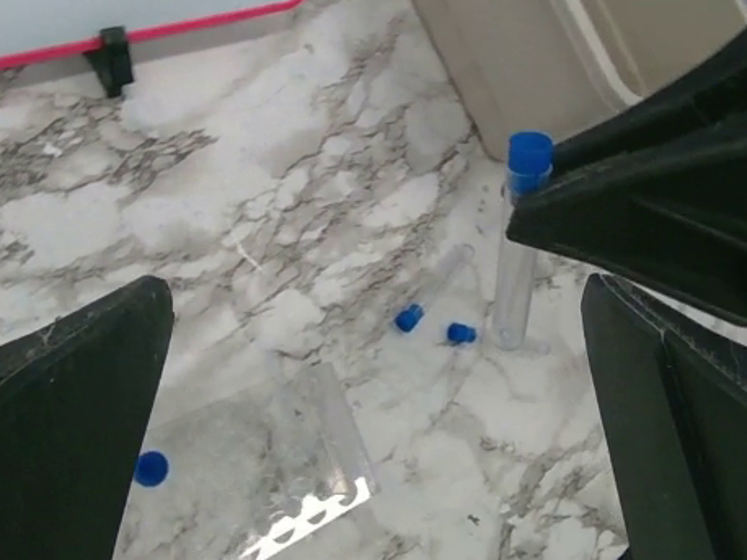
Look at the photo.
- If the items were listed from top to bottom as they appear in the image, would the blue-capped tube located at (530,144) come before the blue cap located at (410,315)?
(A) no
(B) yes
- B
- Seen from the wrist camera, if the gripper carried a box over to the blue-capped tube located at (530,144), which way would the gripper move, right or left?
(A) left
(B) right
- B
- Supposing the image were spun a quarter turn twice, would the blue-capped tube located at (530,144) lie to the left or right of the blue cap located at (410,315)?
(A) left
(B) right
- A
